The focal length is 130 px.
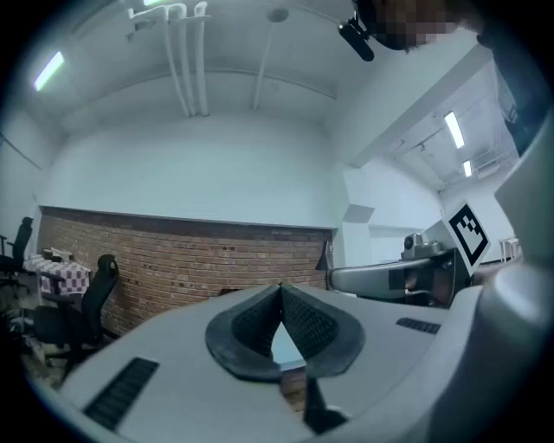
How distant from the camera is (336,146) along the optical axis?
4.876 ft

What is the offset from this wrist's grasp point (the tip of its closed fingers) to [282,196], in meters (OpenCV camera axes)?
(0.036, -0.273, 1.125)

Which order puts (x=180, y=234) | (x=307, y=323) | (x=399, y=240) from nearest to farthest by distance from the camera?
(x=307, y=323) < (x=180, y=234) < (x=399, y=240)

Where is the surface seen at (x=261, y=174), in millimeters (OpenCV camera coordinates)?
(-159, -449, 1243)

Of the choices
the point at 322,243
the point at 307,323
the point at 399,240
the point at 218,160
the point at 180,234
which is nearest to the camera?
the point at 307,323

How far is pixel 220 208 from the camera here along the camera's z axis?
1065 mm

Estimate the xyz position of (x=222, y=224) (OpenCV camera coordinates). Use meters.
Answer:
(-0.524, 0.045, 1.168)

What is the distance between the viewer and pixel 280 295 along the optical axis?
0.101 meters

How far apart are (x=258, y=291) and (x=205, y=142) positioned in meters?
1.609

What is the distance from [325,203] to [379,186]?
1.182m

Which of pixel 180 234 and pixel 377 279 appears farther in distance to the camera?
pixel 180 234

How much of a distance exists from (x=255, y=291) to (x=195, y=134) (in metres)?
1.758

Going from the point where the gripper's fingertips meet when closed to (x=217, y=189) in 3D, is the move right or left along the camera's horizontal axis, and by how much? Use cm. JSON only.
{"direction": "left", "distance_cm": 55.1}

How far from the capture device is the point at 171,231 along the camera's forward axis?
1028mm

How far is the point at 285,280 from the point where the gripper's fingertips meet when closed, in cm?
118.7

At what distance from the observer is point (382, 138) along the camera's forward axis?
36.59 inches

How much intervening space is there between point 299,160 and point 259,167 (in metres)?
0.479

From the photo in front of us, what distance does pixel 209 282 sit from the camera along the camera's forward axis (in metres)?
1.011

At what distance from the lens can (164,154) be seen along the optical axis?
1.042m

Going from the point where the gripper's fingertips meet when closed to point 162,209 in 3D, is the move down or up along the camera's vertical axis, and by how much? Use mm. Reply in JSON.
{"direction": "up", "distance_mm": 141}

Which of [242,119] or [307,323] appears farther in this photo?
[242,119]

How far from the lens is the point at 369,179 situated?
1.673 meters

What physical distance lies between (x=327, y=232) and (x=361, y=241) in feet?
1.257

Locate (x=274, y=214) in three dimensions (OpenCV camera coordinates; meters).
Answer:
(-0.029, -0.051, 1.172)

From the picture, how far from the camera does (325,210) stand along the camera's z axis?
131.9 cm

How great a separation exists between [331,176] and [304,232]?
73.6cm
